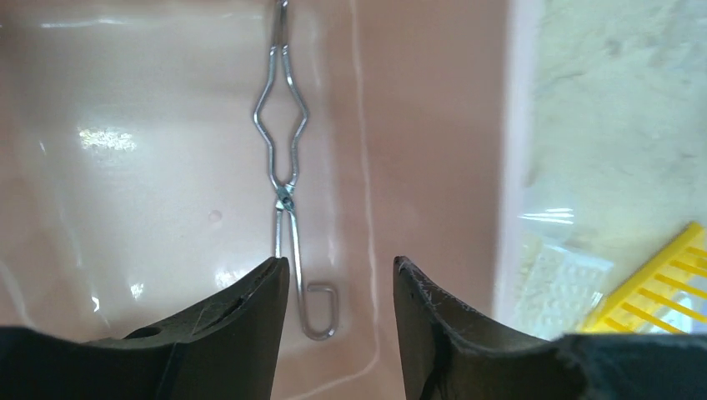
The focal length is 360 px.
### How much further from the camera does pixel (370, 351) appear to be than pixel (438, 305)?
17 centimetres

### Estimate the camera's range to pixel (175, 207).
22 centimetres

### Estimate the camera's range to pixel (404, 30).
15 centimetres

### Compute the depth of pixel (465, 298) in camera coordinates.
16 centimetres

### What is the distance between the camera and pixel (259, 127)?
22 centimetres

### Guess how far pixel (469, 248) is from the lens.
15 centimetres

### Q: distance between pixel (259, 127) and pixel (370, 351)?
17 centimetres

